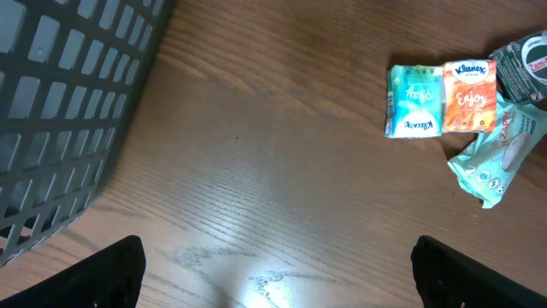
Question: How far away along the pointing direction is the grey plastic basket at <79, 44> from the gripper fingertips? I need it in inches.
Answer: Looks like 5.0 in.

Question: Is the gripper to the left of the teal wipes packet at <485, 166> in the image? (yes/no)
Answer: yes

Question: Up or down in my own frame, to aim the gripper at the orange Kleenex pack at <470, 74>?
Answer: You'd move up.

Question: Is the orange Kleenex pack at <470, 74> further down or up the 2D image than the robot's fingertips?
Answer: The orange Kleenex pack at <470, 74> is further up in the 2D image.

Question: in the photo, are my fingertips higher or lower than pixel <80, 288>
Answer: The fingertips are higher in the photo.

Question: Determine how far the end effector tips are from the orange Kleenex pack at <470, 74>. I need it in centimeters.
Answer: 29.6 cm, roughly.

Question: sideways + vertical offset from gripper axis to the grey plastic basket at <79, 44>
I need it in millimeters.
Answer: The gripper should go 131 mm to the left and 58 mm up.

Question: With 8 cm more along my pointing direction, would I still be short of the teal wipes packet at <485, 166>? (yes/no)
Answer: yes

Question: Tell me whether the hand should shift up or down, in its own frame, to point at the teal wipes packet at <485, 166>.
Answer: For pointing at the teal wipes packet at <485, 166>, the required vertical shift in the gripper's own frame is down.

